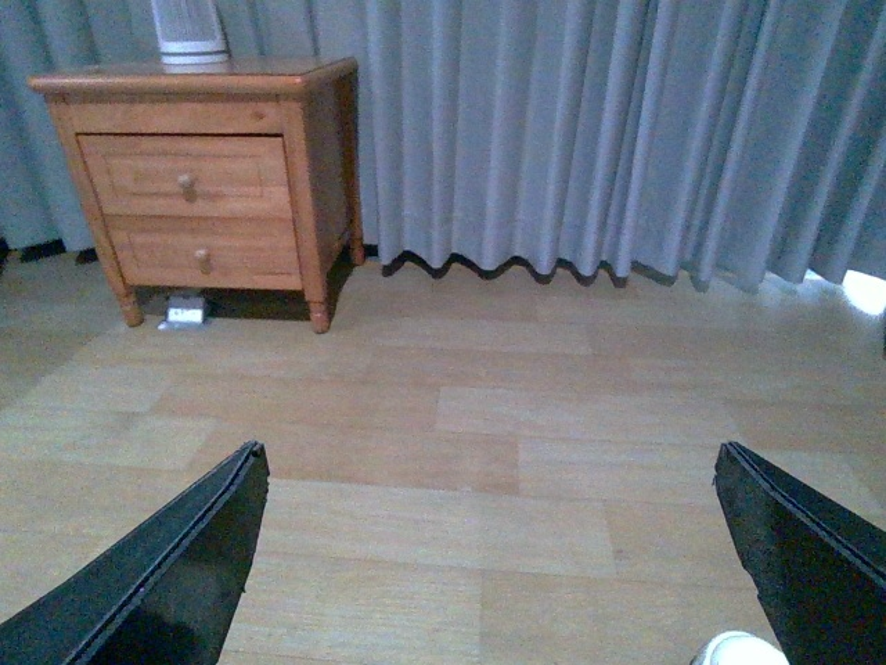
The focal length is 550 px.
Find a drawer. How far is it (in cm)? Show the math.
Pixel: (183, 176)
Opposite edges: (90, 174), (285, 177)
Apparent size = sqrt((285 - 90)**2 + (177 - 174)**2) = 195 px
Physical size ~ 35.6 cm
Distance from the camera = focal length * physical size / apparent size = 550 * 35.6 / 195 = 100.4 cm
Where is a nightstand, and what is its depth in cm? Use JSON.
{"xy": [213, 172], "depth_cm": 95.5}
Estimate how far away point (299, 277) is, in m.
1.06
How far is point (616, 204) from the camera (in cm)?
122.4
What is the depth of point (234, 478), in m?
0.09
